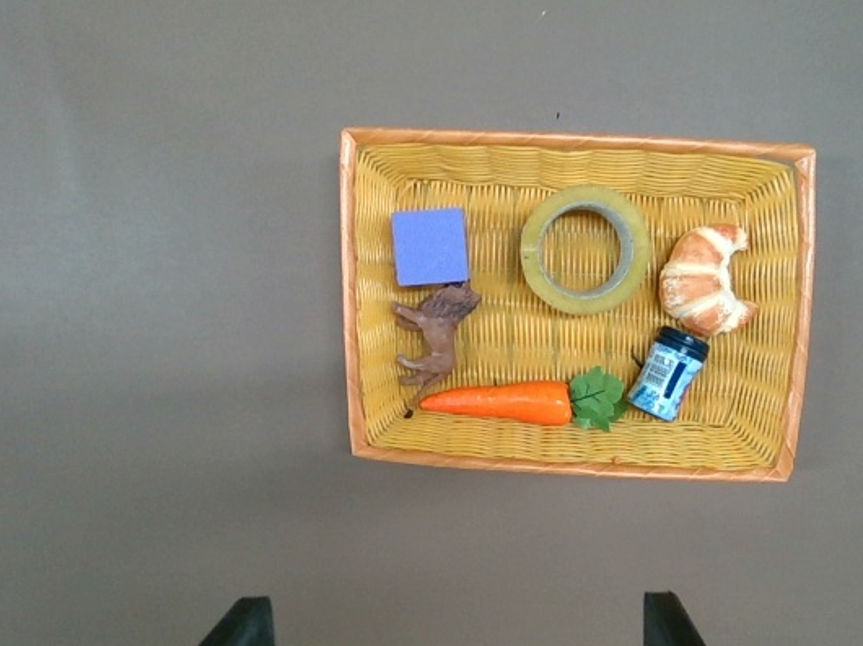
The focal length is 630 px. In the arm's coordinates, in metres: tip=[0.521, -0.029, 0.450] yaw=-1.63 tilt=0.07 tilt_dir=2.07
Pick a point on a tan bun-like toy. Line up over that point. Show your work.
Tan bun-like toy: pixel (699, 298)
Going straight down, the gripper lands at: (513, 366)
Offset right in the picture ≈ 0.163 m
Offset up in the picture ≈ 0.064 m
Picture right, in the arm's axes = (cos(yaw), sin(yaw)) = (cos(-1.63), sin(-1.63)) = (-0.059, -0.998)
Picture up, in the arm's axes = (-sin(yaw), cos(yaw)) = (0.998, -0.059)
Move = offset right × picture right + offset up × picture up = 0.163 × (-0.059, -0.998) + 0.064 × (0.998, -0.059) = (0.054, -0.166) m
New position = tip + move = (0.521, -0.029) + (0.054, -0.166) = (0.575, -0.195) m
Length of the move = √(0.054² + (-0.166)²) = 0.175 m
Lined up to begin with (within 0.02 m)? 0.175 ≥ 0.02, so no
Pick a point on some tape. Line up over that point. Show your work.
Tape: pixel (598, 200)
Going straight down, the gripper lands at: (513, 366)
Offset right in the picture ≈ 0.074 m
Offset up in the picture ≈ 0.148 m
Picture right, in the arm's axes = (cos(yaw), sin(yaw)) = (cos(-1.63), sin(-1.63)) = (-0.059, -0.998)
Picture up, in the arm's axes = (-sin(yaw), cos(yaw)) = (0.998, -0.059)
Move = offset right × picture right + offset up × picture up = 0.074 × (-0.059, -0.998) + 0.148 × (0.998, -0.059) = (0.143, -0.083) m
New position = tip + move = (0.521, -0.029) + (0.143, -0.083) = (0.664, -0.112) m
Length of the move = √(0.143² + (-0.083)²) = 0.165 m
Lined up to begin with (within 0.02 m)? 0.165 ≥ 0.02, so no
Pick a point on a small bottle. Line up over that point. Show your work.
Small bottle: pixel (678, 357)
Going straight down, the gripper lands at: (513, 366)
Offset right in the picture ≈ 0.147 m
Offset up in the picture ≈ 0.013 m
Picture right, in the arm's axes = (cos(yaw), sin(yaw)) = (cos(-1.63), sin(-1.63)) = (-0.059, -0.998)
Picture up, in the arm's axes = (-sin(yaw), cos(yaw)) = (0.998, -0.059)
Move = offset right × picture right + offset up × picture up = 0.147 × (-0.059, -0.998) + 0.013 × (0.998, -0.059) = (0.004, -0.147) m
New position = tip + move = (0.521, -0.029) + (0.004, -0.147) = (0.525, -0.176) m
Length of the move = √(0.004² + (-0.147)²) = 0.147 m
Lined up to begin with (within 0.02 m)? 0.147 ≥ 0.02, so no
